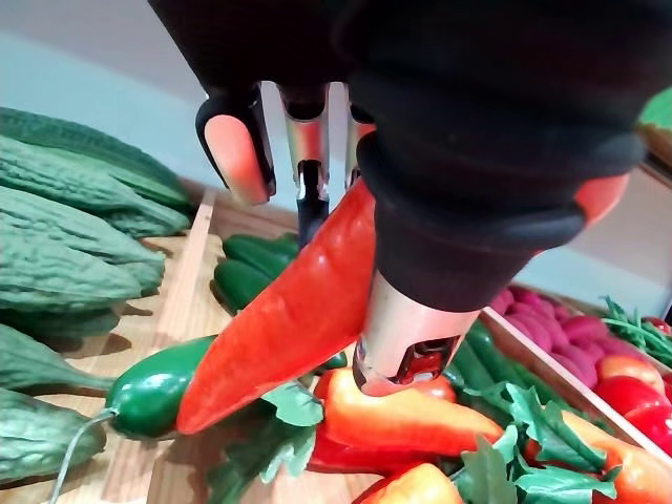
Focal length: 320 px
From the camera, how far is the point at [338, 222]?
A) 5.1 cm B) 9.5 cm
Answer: B) 9.5 cm
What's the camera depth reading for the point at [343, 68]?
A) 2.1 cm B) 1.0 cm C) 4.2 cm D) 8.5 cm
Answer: D) 8.5 cm
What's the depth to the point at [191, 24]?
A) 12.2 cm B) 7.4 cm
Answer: B) 7.4 cm
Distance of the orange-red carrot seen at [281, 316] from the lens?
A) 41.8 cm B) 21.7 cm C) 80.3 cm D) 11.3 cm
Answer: D) 11.3 cm
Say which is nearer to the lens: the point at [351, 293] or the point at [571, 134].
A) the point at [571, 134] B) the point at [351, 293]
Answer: A) the point at [571, 134]
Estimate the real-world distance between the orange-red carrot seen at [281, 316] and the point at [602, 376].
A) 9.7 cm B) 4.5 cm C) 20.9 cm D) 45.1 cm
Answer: D) 45.1 cm
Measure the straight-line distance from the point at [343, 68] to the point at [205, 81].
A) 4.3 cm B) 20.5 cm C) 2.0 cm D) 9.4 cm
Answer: A) 4.3 cm
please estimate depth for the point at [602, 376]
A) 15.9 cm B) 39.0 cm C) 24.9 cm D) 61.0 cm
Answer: B) 39.0 cm
